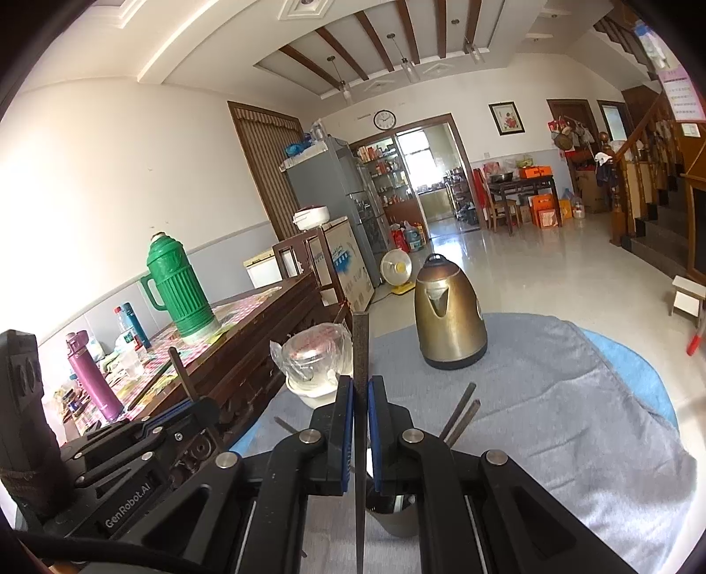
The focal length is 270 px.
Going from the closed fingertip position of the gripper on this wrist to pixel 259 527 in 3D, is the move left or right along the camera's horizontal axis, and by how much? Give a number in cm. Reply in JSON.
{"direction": "left", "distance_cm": 2.4}

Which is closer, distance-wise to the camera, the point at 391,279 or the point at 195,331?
the point at 195,331

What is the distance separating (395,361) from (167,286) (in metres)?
0.651

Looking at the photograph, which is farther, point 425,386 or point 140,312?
point 140,312

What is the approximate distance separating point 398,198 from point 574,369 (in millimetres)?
4456

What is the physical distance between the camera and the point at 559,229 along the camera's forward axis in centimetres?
288.0

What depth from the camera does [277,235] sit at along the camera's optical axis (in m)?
2.541

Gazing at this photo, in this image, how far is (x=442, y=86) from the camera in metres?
3.137

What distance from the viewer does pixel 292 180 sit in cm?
280.3

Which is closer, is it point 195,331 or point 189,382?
point 189,382

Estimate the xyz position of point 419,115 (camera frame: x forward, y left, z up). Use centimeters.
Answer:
(351.2, -101.1, 320.1)

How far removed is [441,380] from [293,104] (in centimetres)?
408.9

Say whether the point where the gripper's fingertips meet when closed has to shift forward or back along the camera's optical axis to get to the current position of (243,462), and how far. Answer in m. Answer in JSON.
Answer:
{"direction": "back", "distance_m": 0.063}

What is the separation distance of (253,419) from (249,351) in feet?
0.591

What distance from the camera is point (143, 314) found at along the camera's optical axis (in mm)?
1174

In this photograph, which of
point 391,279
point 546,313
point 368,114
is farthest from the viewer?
point 368,114

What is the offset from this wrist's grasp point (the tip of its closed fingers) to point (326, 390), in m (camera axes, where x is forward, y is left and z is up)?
(0.377, 0.061, -0.118)

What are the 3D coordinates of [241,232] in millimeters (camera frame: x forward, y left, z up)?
(2072, 982, 663)

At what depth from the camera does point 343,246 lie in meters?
2.381

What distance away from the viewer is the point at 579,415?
11.84 inches

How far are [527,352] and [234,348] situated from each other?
2.235 feet

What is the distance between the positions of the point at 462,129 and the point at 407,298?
318.0 cm

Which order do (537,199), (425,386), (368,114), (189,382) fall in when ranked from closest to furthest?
(189,382) → (425,386) → (537,199) → (368,114)

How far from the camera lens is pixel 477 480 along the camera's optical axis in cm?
6.2

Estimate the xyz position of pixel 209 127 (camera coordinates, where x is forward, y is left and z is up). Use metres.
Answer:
(1.748, 1.327, 1.649)

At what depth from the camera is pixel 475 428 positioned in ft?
1.295

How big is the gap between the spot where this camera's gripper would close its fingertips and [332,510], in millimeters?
344
